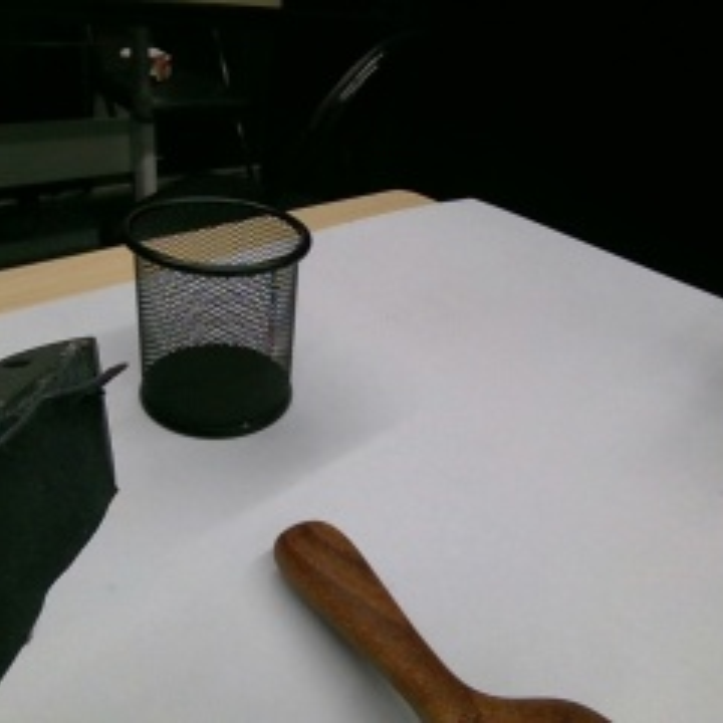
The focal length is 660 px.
how long is the thing, the pen cup
Measure in millimetres.
126 mm.
How wide should I open the fingers to get around the pen cup? Measure in millimetres.
It's about 73 mm across.
what depth is the handle at x=323, y=564 at
Measure in millimetres.
About 250 mm from the camera.
How much distance lies between the pen cup at x=221, y=248 and the handle at x=323, y=564, point to point? Measure in millimetres.
Somewhere around 189 mm.
